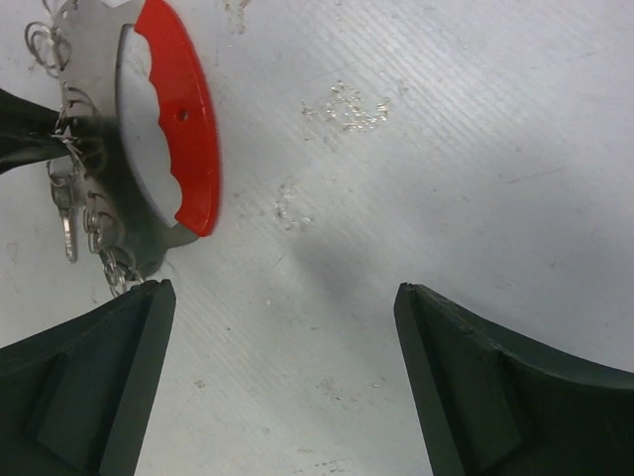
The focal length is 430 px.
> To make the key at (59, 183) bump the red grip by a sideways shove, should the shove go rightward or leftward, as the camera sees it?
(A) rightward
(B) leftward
A
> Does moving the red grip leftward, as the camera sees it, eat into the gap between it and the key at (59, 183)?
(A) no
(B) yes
B
